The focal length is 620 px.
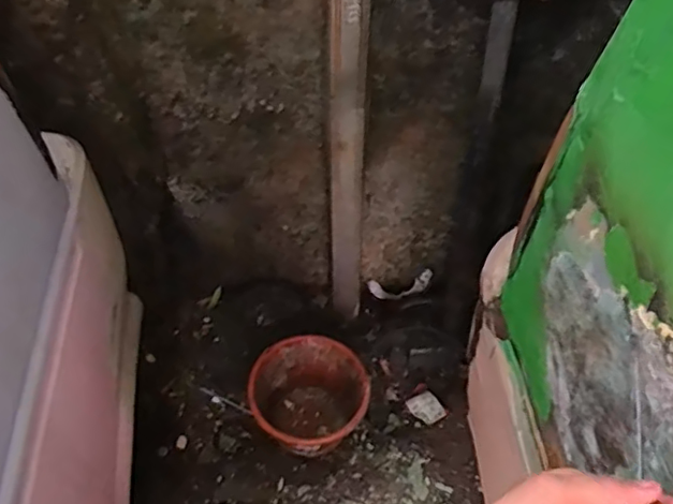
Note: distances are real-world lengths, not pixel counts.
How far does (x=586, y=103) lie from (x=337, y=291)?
110.1cm

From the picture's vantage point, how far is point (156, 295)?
157.2cm

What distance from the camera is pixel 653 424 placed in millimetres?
447

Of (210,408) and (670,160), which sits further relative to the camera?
(210,408)

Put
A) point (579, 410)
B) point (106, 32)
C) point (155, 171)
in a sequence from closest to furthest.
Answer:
1. point (579, 410)
2. point (106, 32)
3. point (155, 171)

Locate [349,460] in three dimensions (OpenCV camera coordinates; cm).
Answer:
(3.1, 50.8, 149.8)

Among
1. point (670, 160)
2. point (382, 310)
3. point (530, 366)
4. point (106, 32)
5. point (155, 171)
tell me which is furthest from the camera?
point (382, 310)

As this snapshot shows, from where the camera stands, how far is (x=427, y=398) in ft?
5.339

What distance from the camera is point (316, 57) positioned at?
1.200m

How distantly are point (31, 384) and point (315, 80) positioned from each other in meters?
0.773

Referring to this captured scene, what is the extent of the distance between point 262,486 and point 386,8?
109.3 cm

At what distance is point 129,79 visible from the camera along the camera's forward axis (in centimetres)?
118.7

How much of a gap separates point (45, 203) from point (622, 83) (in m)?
0.712

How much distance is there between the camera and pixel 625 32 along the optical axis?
49.8cm

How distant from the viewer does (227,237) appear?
5.171ft

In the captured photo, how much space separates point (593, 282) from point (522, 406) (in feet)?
0.861

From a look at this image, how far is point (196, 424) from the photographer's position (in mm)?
1559

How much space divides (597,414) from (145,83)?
1.003 m

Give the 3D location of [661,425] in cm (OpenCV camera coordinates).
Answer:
(23.2, 12.3, 44.0)

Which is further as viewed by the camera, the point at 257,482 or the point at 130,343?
the point at 257,482

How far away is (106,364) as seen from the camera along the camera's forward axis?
1.022 m

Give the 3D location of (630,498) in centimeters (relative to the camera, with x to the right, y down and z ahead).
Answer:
(15.3, 12.8, 32.2)
